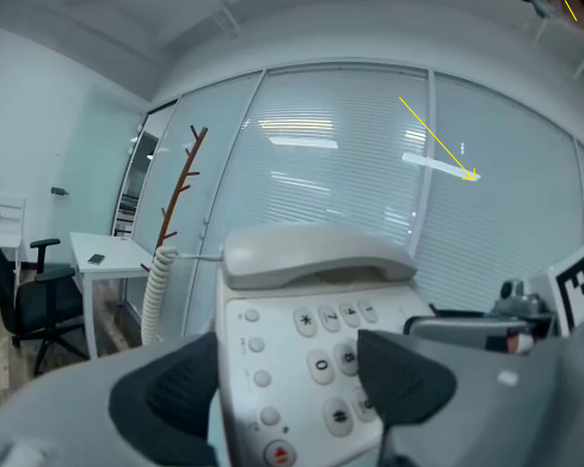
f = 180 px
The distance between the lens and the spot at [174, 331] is 109.6 centimetres.
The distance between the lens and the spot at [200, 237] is 109.4 centimetres.
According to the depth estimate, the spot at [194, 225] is 113.4 centimetres from the camera.
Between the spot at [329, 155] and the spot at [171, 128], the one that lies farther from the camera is the spot at [171, 128].
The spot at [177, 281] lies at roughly 113.3 centimetres from the camera.
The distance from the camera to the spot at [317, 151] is 90.4 centimetres.
